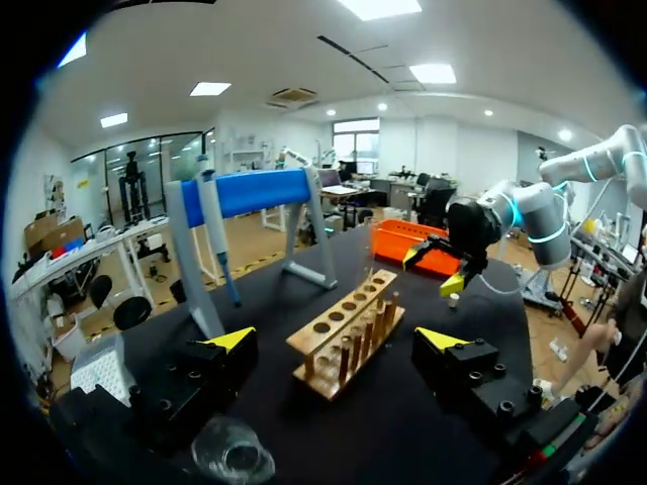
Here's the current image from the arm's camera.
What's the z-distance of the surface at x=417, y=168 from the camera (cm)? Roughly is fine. Its depth is about 468 centimetres.
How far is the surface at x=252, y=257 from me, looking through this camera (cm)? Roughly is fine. Close to 247 centimetres.
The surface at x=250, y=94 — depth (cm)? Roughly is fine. Depth: 305 centimetres.
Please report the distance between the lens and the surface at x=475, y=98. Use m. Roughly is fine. 2.30 metres, roughly.
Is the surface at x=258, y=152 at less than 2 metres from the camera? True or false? false
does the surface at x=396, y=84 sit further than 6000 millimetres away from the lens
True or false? false
